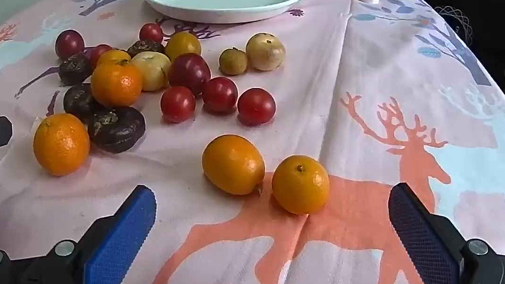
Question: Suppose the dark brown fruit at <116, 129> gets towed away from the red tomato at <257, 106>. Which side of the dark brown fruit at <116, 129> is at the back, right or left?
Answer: right

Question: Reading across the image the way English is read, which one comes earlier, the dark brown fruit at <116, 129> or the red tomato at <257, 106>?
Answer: the dark brown fruit

